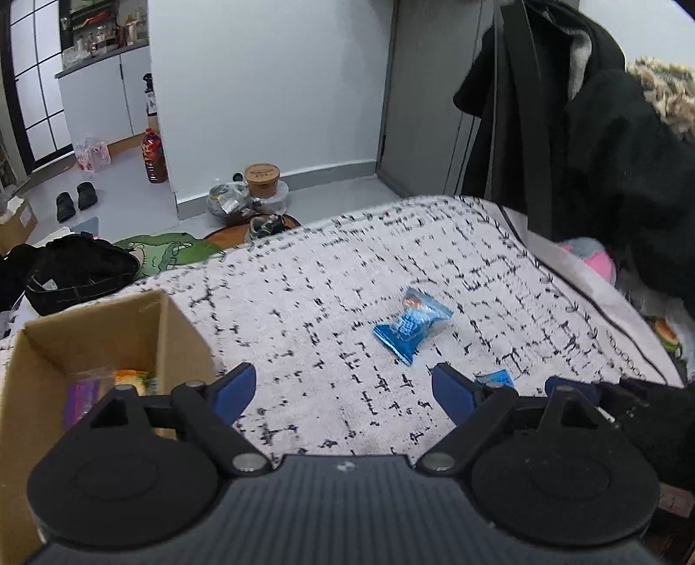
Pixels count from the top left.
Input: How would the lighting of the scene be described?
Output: Bright and fairly even.
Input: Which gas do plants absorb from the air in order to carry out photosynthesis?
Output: Carbon dioxide.
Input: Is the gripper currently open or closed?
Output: It is open.
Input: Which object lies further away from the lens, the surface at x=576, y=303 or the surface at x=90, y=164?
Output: Looks like the surface at x=90, y=164.
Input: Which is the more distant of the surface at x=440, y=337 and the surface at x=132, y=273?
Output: The surface at x=132, y=273 is the farther one.
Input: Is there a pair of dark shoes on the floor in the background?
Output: Yes, a pair of dark shoes is on the floor in the background.
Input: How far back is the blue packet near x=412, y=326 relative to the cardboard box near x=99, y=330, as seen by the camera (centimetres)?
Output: The gap is 7.6 cm.
